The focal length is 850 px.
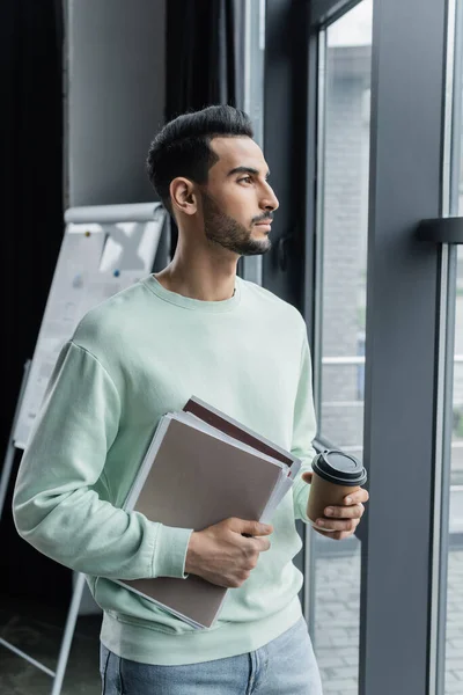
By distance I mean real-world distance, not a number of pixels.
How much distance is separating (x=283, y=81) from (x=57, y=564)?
8.12 feet

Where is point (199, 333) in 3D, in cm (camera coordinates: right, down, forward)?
(-5, -2, 132)

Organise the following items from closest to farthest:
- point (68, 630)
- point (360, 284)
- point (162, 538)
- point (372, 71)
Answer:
1. point (162, 538)
2. point (372, 71)
3. point (360, 284)
4. point (68, 630)

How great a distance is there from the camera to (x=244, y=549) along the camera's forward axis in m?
1.22

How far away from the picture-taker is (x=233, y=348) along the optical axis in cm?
134

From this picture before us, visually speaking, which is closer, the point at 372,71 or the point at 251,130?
the point at 251,130

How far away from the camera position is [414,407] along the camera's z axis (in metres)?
1.67

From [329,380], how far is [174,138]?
1.18m

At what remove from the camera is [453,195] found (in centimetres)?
166

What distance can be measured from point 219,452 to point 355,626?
1231 millimetres

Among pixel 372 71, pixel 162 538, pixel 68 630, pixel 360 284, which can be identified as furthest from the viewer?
pixel 68 630

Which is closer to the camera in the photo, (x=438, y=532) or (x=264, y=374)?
(x=264, y=374)

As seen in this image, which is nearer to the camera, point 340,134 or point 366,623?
point 366,623

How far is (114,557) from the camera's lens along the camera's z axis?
1.19m

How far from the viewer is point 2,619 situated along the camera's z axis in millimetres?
3623

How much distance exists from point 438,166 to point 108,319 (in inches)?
29.6

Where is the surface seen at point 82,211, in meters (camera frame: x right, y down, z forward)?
(-0.57, -0.52, 3.26)

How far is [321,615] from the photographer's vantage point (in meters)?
2.49

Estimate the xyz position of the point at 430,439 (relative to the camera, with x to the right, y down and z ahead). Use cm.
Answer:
(39, 18, 169)

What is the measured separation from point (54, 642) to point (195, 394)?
2449 millimetres

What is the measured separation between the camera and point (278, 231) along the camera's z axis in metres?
2.48

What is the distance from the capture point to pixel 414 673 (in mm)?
1728

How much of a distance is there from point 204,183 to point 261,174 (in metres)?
0.09
